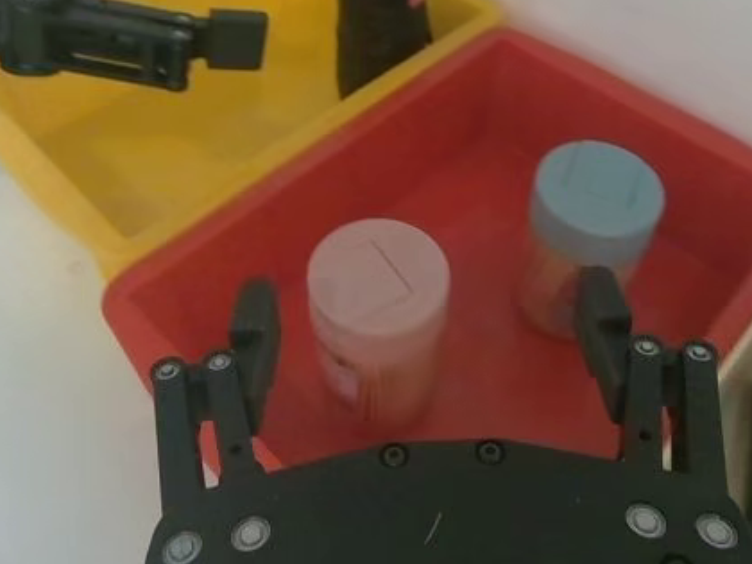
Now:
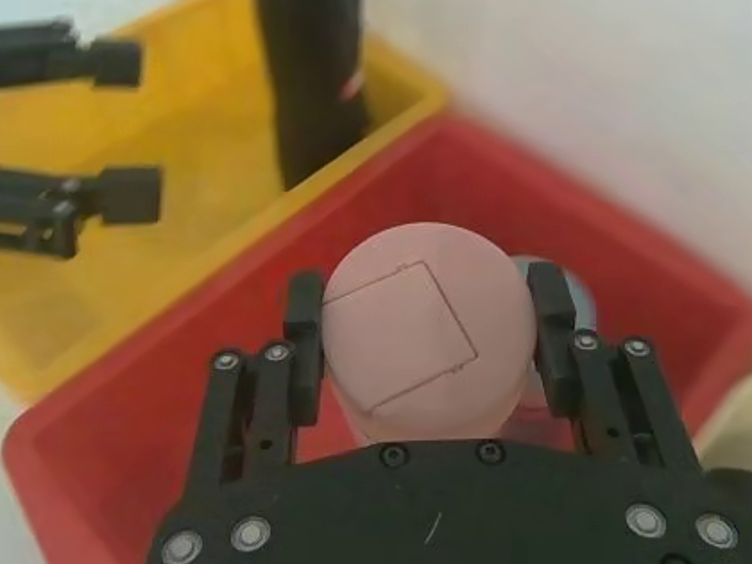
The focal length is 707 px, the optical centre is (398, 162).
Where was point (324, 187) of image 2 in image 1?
[390, 88]
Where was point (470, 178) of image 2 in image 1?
[526, 89]
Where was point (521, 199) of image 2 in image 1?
[578, 106]
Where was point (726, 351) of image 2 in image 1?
out of view
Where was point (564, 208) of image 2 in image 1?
[622, 110]
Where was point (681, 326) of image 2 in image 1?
[737, 221]
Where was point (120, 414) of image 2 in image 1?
[203, 287]
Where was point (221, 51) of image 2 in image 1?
out of view
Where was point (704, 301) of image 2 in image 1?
out of view
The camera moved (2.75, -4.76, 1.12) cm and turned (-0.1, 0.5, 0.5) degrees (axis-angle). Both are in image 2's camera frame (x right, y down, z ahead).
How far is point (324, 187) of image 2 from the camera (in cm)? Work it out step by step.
Match in image 1: (390, 88)
Lens distortion: small
With the camera's turn undone = (390, 88) rotated by (0.1, -0.5, -0.5) degrees = (383, 87)
Disparity in y = 87 - 187 = -100 px
Pixels from centre = 87 - 162 = -75 px
Depth = (focal length * move down - pixels from centre * move ahead) / disparity = (707 * (-4.76) - (-75) * 1.12) / (-100) = (-3365.32 - (-84)) / (-100) = -3281.32 / (-100) = 32.8 cm
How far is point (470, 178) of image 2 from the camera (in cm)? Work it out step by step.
Match in image 1: (526, 89)
Lens distortion: small
With the camera's turn undone = (526, 89) rotated by (0.1, -0.5, -0.5) degrees = (519, 87)
Disparity in y = 87 - 178 = -91 px
Pixels from centre = 87 - 162 = -75 px
Depth = (focal length * move down - pixels from centre * move ahead) / disparity = (707 * (-4.76) - (-75) * 1.12) / (-91) = (-3365.32 - (-84)) / (-91) = -3281.32 / (-91) = 36.1 cm
